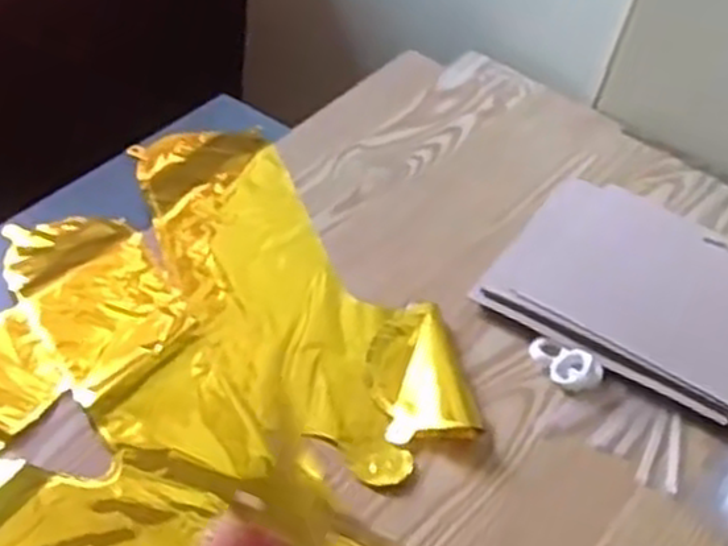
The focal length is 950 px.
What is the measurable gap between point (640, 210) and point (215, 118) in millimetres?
381

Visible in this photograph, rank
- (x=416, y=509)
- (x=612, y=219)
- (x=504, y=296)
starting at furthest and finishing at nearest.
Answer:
1. (x=612, y=219)
2. (x=504, y=296)
3. (x=416, y=509)

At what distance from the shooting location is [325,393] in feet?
2.148

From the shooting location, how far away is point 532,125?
36.29 inches

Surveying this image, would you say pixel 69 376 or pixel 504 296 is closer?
pixel 69 376

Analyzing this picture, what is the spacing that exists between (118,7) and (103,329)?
82.4 cm

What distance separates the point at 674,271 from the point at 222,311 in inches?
13.67

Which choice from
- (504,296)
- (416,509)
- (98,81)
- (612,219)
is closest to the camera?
(416,509)

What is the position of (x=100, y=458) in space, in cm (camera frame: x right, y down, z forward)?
(-16.6, 11.7, 58.2)

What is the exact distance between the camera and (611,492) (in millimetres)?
631

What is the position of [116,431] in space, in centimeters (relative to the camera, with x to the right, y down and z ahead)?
(-15.9, 10.2, 59.6)

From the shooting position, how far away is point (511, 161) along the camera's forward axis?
0.880 meters

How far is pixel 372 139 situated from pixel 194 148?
0.523ft

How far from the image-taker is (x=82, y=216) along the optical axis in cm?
77.9

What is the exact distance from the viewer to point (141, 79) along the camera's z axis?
1407mm

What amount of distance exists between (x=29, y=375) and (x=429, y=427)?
0.272 metres

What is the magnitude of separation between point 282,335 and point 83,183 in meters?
0.255

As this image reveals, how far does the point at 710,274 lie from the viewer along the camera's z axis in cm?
78.0

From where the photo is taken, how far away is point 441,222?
81.2 cm

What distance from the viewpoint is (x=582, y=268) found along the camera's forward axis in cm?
76.2

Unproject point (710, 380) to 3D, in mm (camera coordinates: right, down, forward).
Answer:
(239, 77, 708)

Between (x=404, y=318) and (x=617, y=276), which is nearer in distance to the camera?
(x=404, y=318)

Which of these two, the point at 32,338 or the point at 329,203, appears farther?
the point at 329,203
